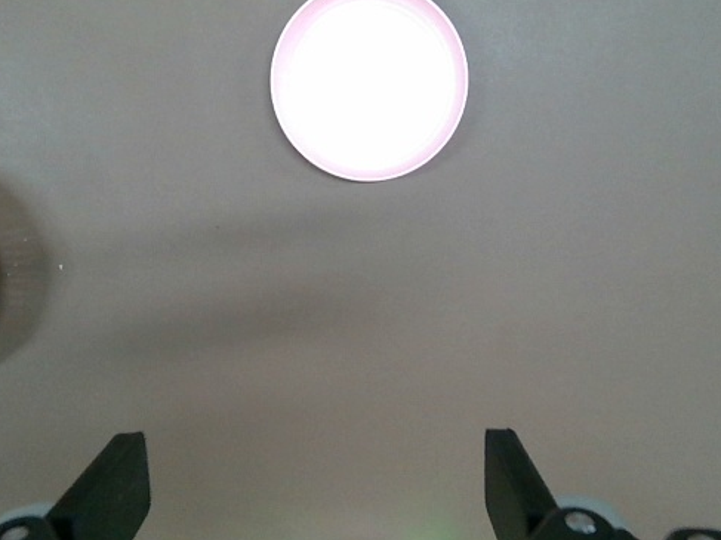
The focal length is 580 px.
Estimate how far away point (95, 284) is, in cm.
63.8
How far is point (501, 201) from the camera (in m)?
0.611
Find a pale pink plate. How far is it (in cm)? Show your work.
Position in the image: (369, 79)
Edge pixels: (297, 151), (440, 9)
Size in the image = √((440 − 297)² + (151 − 9)²) = 202 px
Physical size ≈ 19.7 cm
Distance = focal length × physical size / size in the image = 580 × 19.7 / 202 = 56.6 cm
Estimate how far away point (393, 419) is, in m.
0.662
